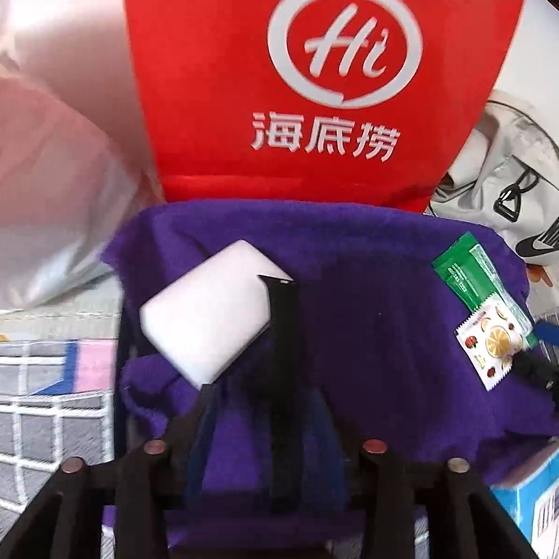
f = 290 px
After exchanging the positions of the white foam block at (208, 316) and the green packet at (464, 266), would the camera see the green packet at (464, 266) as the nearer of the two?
Yes
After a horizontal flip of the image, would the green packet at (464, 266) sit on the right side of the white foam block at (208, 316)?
No
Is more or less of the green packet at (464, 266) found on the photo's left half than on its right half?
Less
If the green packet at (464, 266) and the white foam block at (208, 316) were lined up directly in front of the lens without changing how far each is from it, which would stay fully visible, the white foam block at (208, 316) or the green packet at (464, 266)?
The white foam block
